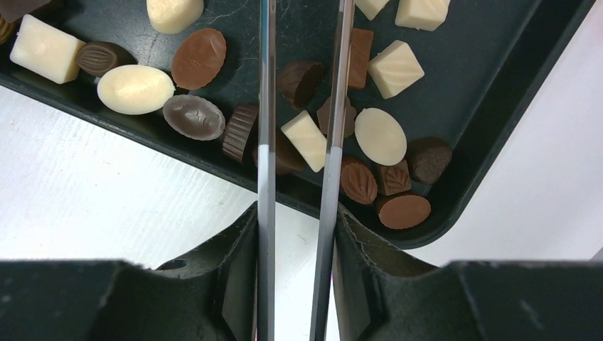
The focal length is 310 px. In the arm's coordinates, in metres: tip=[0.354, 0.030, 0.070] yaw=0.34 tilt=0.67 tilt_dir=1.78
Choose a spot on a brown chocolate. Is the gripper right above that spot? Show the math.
Brown chocolate: at (404, 209)
Where the gripper would land: (289, 181)
Offset right in the picture ~ 0.076 m
Offset up in the picture ~ -0.019 m
Picture right, in the arm's axes = (cos(yaw), sin(yaw)) = (cos(0.34), sin(0.34)) = (0.943, 0.333)
Picture up, in the arm's axes = (-sin(yaw), cos(yaw)) = (-0.333, 0.943)
Move = offset right * picture right + offset up * picture up = 0.076 * (0.943, 0.333) + (-0.019) * (-0.333, 0.943) = (0.078, 0.007) m
Target = tip + move = (0.354, 0.030) + (0.078, 0.007) = (0.432, 0.037) m
Length of the move = sqrt(0.078**2 + 0.007**2) = 0.078 m
Lined up (within 0.02 m)? 0.078 >= 0.02, so no
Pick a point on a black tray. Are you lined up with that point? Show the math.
Black tray: at (488, 55)
Where the gripper would land: (289, 181)
Offset right in the picture ~ 0.131 m
Offset up in the picture ~ 0.081 m
Picture right, in the arm's axes = (cos(yaw), sin(yaw)) = (cos(0.34), sin(0.34)) = (0.943, 0.333)
Picture up, in the arm's axes = (-sin(yaw), cos(yaw)) = (-0.333, 0.943)
Move = offset right * picture right + offset up * picture up = 0.131 * (0.943, 0.333) + 0.081 * (-0.333, 0.943) = (0.097, 0.120) m
Target = tip + move = (0.354, 0.030) + (0.097, 0.120) = (0.451, 0.150) m
Length of the move = sqrt(0.097**2 + 0.120**2) = 0.154 m
Lined up (within 0.02 m)? 0.154 >= 0.02, so no
